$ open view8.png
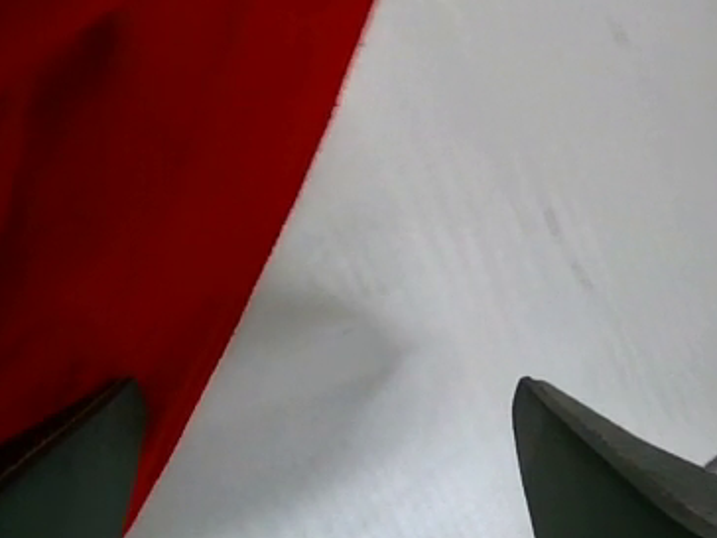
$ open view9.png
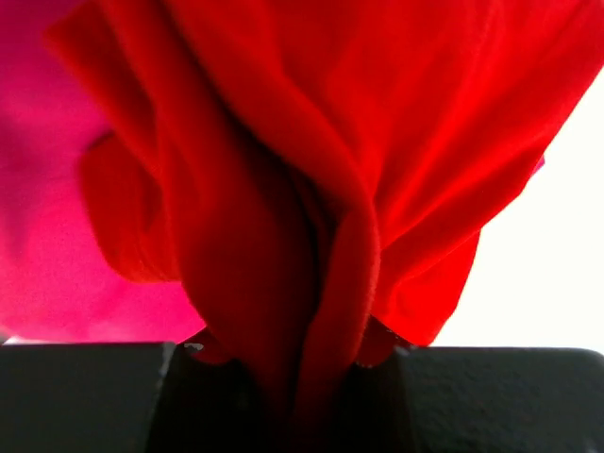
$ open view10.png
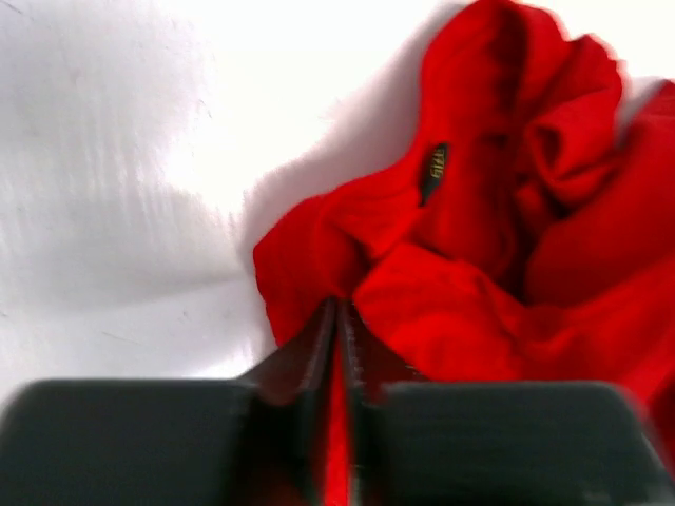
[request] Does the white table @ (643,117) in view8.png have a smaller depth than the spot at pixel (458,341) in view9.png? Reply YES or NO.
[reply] YES
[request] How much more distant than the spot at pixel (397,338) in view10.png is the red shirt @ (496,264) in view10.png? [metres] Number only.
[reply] 0.028
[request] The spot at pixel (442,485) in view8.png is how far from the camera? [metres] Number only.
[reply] 0.184
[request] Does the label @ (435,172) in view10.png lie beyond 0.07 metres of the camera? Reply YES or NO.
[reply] YES
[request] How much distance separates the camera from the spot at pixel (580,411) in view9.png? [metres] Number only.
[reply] 0.029
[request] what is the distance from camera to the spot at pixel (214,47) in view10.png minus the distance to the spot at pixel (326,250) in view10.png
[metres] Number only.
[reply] -0.022
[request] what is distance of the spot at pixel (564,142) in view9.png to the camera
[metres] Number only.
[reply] 0.257
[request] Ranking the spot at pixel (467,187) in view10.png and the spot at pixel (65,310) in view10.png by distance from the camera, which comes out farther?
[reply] spot at pixel (467,187) in view10.png
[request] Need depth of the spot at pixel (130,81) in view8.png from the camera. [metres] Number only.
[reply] 0.143
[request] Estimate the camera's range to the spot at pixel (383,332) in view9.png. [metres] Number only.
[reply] 0.076
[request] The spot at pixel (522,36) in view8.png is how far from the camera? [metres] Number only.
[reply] 0.175
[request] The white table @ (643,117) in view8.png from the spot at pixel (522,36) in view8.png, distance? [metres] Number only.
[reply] 0.040
